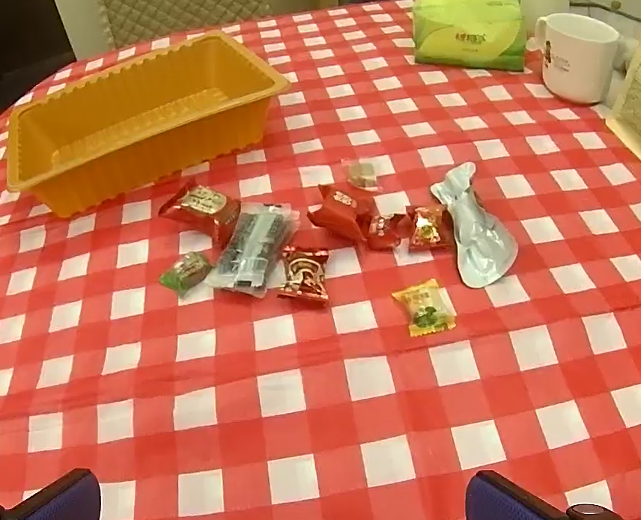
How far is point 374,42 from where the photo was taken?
27.97 inches

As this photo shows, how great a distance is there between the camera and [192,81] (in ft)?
2.108

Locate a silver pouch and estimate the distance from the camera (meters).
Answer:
(475, 230), 0.402 meters

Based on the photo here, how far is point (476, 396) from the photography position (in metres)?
0.325

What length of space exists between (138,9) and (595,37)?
1113mm

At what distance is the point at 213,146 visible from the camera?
52.5cm

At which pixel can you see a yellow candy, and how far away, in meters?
(424, 307), 0.364 meters

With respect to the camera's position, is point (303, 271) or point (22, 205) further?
point (22, 205)

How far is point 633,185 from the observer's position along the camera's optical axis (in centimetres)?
45.5

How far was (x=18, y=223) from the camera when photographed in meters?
0.505

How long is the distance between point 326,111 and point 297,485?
403 millimetres

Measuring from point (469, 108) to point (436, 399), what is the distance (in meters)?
0.351

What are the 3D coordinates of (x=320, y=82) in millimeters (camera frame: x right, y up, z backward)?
(2, 208, -635)

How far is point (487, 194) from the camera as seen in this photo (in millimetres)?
458

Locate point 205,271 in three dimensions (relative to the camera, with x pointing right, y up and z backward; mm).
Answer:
(-87, -8, -420)

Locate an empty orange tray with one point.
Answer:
(142, 119)

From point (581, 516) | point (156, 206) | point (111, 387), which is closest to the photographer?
point (581, 516)

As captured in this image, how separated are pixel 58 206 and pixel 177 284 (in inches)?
6.64

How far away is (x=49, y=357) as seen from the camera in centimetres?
38.3

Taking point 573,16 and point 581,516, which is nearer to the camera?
point 581,516
